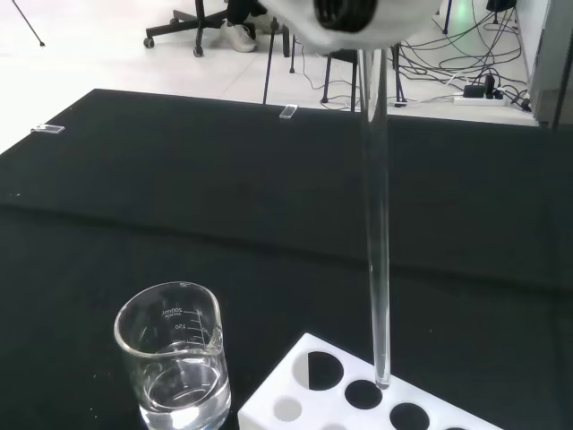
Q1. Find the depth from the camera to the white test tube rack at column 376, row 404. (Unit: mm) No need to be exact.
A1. 311 millimeters

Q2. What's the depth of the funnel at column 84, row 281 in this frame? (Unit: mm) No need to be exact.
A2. I can't see the funnel here.

